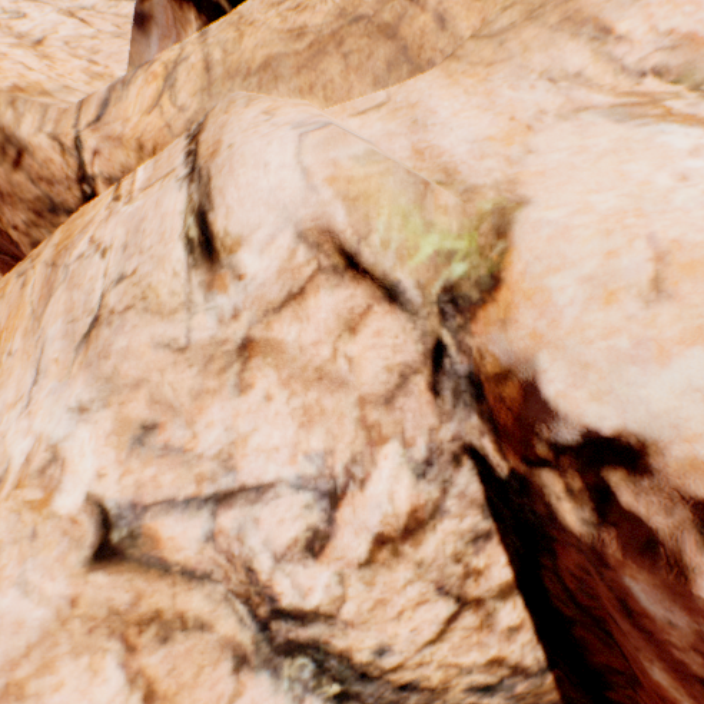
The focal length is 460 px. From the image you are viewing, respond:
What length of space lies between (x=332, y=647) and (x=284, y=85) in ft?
26.6

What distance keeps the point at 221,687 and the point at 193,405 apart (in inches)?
128

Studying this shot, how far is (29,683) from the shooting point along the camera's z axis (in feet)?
14.5

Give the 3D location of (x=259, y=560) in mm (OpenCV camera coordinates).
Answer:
(-1057, 2358, 5079)

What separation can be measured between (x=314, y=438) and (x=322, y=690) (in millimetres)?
3242

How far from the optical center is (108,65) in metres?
11.4

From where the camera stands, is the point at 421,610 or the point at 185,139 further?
the point at 185,139

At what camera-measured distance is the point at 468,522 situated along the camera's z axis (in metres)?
5.28

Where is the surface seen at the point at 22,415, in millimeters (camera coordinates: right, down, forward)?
(-4396, 851, 5832)

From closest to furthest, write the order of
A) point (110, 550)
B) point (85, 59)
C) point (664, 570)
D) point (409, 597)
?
point (664, 570), point (110, 550), point (409, 597), point (85, 59)

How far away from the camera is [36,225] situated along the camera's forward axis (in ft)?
32.1

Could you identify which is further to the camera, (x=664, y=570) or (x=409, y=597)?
(x=409, y=597)

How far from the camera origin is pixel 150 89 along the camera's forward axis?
792 cm

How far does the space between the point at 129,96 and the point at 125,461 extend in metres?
6.63

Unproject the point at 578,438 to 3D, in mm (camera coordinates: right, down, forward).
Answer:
(1998, 775, 4171)

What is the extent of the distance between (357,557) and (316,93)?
6.84 m

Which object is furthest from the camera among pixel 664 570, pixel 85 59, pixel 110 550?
pixel 85 59

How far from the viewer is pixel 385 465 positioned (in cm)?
505

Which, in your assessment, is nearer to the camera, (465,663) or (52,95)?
(465,663)

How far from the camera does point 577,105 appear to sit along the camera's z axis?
548 centimetres

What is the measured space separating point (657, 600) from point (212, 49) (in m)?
9.43

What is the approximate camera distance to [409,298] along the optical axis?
4.98 meters

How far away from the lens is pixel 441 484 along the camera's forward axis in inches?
201
